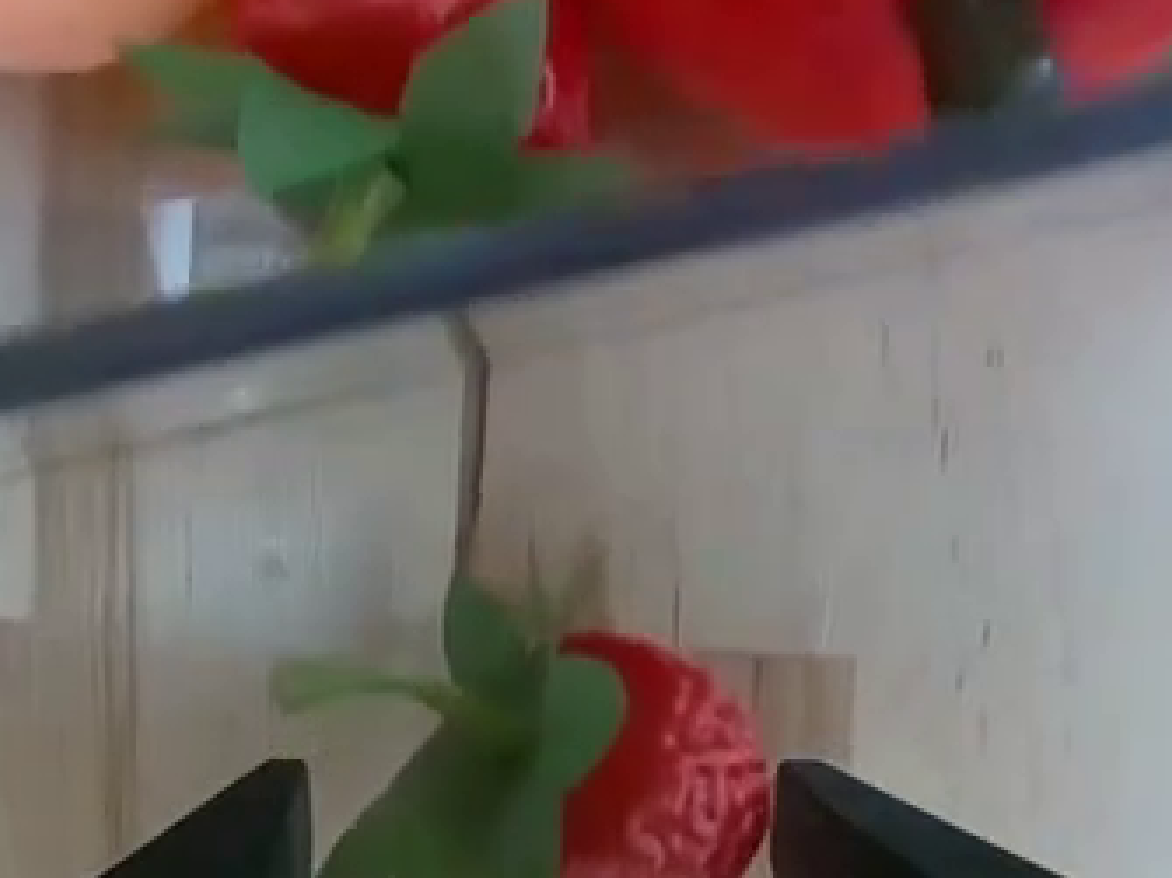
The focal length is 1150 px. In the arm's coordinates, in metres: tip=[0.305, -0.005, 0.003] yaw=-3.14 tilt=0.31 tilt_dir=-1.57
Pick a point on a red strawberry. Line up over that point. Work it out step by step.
Red strawberry: pixel (596, 813)
Going straight down, the gripper lands at: (573, 808)
Offset right in the picture ≈ 0.001 m
Offset up in the picture ≈ 0.002 m
Picture right, in the arm's axes = (cos(yaw), sin(yaw)) = (cos(-3.14), sin(-3.14)) = (-1.000, -0.002)
Picture up, in the arm's axes = (-sin(yaw), cos(yaw)) = (0.002, -1.000)
Move = offset right × picture right + offset up × picture up = 0.001 × (-1.000, -0.002) + 0.002 × (0.002, -1.000) = (-0.001, -0.002) m
Goal = tip + move = (0.305, -0.005) + (-0.001, -0.002) = (0.304, -0.007) m
Distance to move = √((-0.001)² + (-0.002)²) = 0.002 m
Lined up before the move (within 0.02 m)? 0.002 < 0.02, so yes
